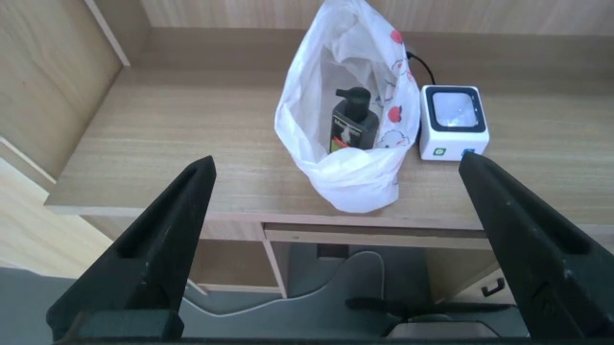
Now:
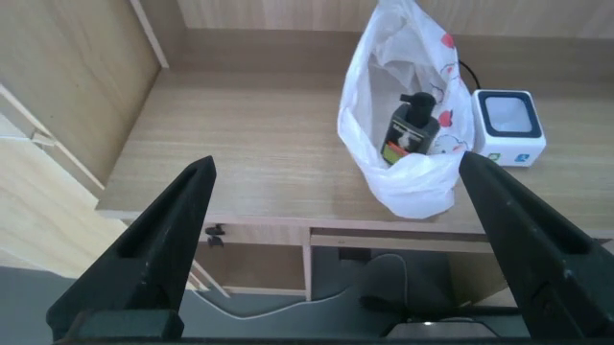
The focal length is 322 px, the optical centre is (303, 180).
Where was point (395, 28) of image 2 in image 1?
[349, 25]
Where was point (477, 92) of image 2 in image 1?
[425, 88]
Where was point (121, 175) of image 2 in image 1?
[73, 172]
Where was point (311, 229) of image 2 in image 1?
[263, 224]
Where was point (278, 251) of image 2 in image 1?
[254, 249]
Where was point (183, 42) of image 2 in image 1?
[147, 41]
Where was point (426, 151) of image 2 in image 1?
[370, 146]
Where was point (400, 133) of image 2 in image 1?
[341, 128]
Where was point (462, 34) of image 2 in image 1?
[423, 31]
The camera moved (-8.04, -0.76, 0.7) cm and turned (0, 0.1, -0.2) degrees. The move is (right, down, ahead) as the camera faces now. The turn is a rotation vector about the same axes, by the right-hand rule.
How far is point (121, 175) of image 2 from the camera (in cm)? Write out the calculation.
Match in image 1: (73, 172)
Lens distortion: small
With the camera's turn undone = (73, 172) rotated by (0, -0.1, 0.2) degrees = (72, 171)
Disparity in x = 72 − 121 = -49 px
Pixels from centre = 72 − 303 = -231 px
Depth = (focal length × move right − pixels from centre × move ahead) / disparity = (322 × (-8.04) − (-231) × 0.7) / (-49) = (-2588.88 − (-161.7)) / (-49) = -2427.18 / (-49) = 49.5 cm
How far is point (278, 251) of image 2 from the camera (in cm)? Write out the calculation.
Match in image 1: (254, 249)
Lens distortion: small
With the camera's turn undone = (254, 249) rotated by (0, -0.1, 0.2) degrees = (253, 249)
Disparity in x = 253 − 278 = -25 px
Pixels from centre = 253 − 303 = -50 px
Depth = (focal length × move right − pixels from centre × move ahead) / disparity = (322 × (-8.04) − (-50) × 0.7) / (-25) = (-2588.88 − (-35)) / (-25) = -2553.88 / (-25) = 102.2 cm
